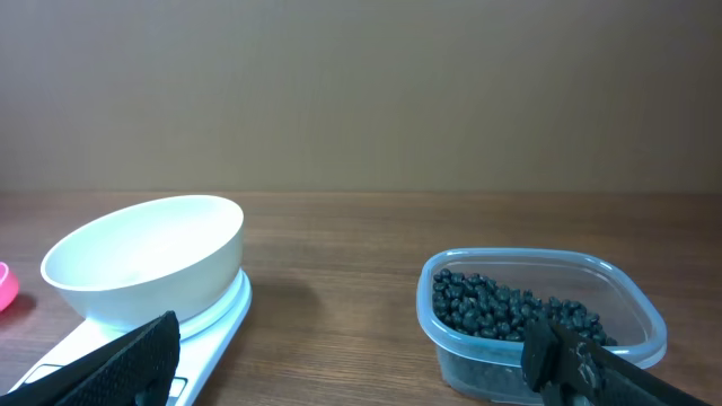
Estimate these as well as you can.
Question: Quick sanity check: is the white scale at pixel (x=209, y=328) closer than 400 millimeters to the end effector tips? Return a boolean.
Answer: true

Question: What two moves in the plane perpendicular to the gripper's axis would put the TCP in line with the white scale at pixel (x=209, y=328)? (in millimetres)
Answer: left 134 millimeters, then down 167 millimeters

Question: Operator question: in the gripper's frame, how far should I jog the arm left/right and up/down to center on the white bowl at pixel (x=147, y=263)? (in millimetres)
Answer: left 227 millimeters, then down 150 millimeters

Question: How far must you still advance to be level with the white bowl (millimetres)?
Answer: 254 millimeters

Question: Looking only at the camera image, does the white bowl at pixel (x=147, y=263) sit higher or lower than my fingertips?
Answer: higher

